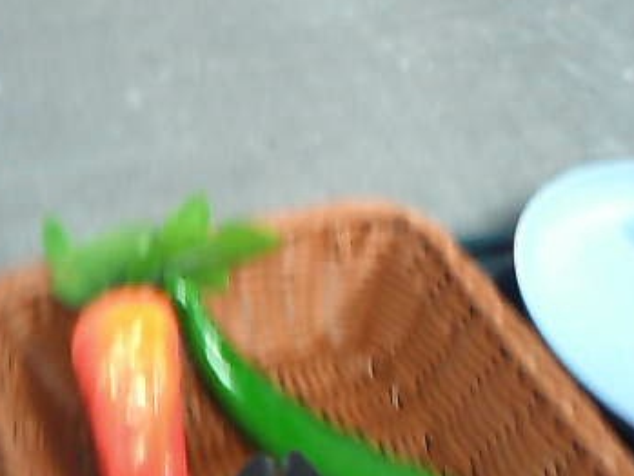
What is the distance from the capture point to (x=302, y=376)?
0.350m

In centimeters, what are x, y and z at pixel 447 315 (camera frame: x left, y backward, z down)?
(-5.2, -33.2, 3.1)

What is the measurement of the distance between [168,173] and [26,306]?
0.555 feet

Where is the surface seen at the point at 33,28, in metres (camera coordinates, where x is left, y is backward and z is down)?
(0.184, -0.538, -0.136)

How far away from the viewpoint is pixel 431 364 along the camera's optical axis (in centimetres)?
33.6

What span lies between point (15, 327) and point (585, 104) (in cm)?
41.0

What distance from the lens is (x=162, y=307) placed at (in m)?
0.287

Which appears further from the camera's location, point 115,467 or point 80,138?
point 80,138

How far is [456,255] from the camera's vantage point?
0.339 metres

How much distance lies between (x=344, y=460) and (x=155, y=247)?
10.2 centimetres

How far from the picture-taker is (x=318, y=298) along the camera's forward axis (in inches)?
14.06

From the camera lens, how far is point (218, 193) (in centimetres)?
44.3

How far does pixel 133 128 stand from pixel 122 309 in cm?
21.9

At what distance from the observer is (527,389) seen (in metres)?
0.299

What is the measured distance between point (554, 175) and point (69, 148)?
0.922 feet

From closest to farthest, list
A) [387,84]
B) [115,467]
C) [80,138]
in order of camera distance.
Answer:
[115,467] < [80,138] < [387,84]

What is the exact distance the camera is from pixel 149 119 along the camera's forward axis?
0.484 m

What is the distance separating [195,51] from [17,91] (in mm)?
117

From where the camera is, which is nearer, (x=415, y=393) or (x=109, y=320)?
(x=109, y=320)

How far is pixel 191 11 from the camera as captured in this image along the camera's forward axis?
579mm

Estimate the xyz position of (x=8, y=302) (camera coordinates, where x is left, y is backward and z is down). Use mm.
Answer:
(109, -288, 23)

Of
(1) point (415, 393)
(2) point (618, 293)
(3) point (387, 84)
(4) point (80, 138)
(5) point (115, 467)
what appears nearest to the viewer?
(5) point (115, 467)
